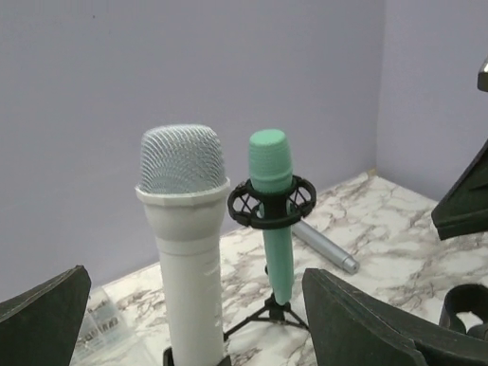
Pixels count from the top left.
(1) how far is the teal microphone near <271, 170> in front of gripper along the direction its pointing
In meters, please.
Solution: Roughly 0.199 m
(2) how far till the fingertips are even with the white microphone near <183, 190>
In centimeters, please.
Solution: Roughly 4.9 cm
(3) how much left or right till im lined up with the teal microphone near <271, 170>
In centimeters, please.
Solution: Right 6.3 cm
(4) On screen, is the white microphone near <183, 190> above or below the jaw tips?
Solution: Above
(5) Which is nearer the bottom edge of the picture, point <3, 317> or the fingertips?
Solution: Point <3, 317>
